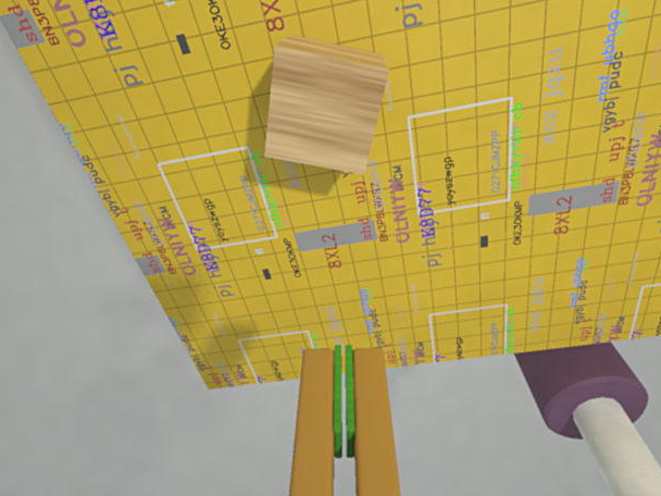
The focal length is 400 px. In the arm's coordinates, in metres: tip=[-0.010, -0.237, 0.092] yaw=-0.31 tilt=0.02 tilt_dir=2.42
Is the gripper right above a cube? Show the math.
Cube: at (324, 103)
Going straight down, the gripper lands at: (346, 160)
Error right in the picture ≈ -0.010 m
Error up in the picture ≈ 0.048 m
Picture right, in the arm's axes = (cos(yaw), sin(yaw)) = (cos(-0.31), sin(-0.31)) = (0.952, -0.305)
Picture up, in the arm's axes = (-sin(yaw), cos(yaw)) = (0.305, 0.952)
Move = error right · picture right + error up · picture up = -0.010 · (0.952, -0.305) + 0.048 · (0.305, 0.952) = (0.005, 0.049) m
Goal = tip + move = (-0.010, -0.237) + (0.005, 0.049) = (-0.005, -0.188) m
Distance to move = √(0.005² + 0.049²) = 0.049 m
Lined up (within 0.02 m)? 0.049 ≥ 0.02, so no
